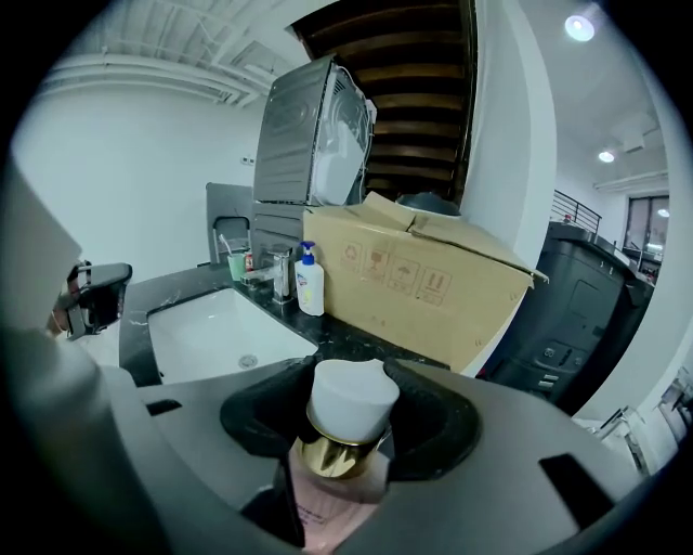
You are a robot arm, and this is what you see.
Give a pixel on a cardboard box, and its distance along the optical axis in cm. Don't guess: give "none" if it isn't shown.
(x=433, y=283), 28.1 cm
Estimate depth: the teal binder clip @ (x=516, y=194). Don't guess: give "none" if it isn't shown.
none
